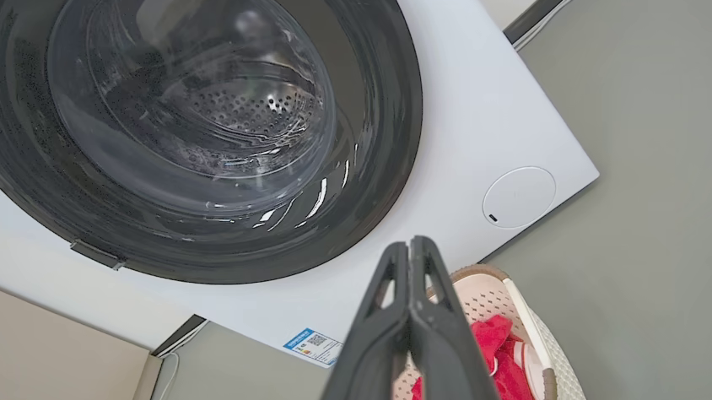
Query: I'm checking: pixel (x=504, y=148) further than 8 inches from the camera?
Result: yes
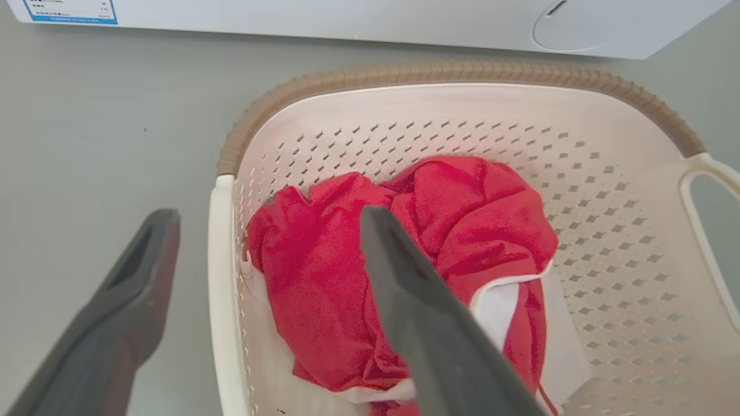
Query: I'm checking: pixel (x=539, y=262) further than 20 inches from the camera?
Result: no
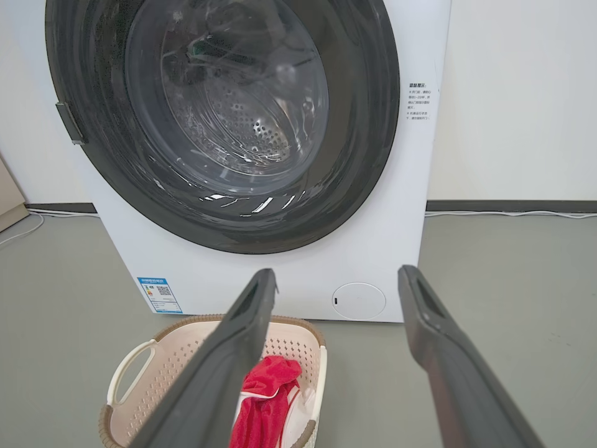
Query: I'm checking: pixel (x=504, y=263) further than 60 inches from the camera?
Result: no
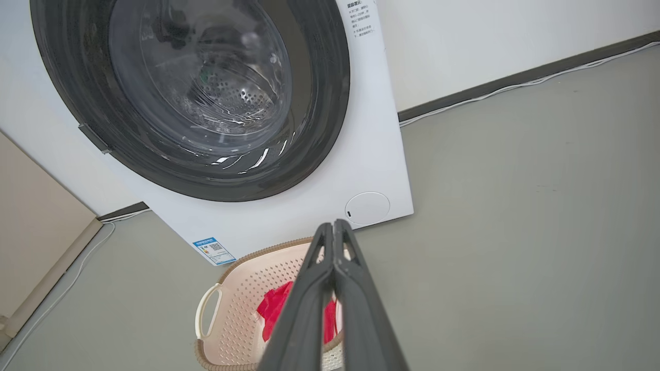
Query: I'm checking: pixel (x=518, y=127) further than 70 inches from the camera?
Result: no
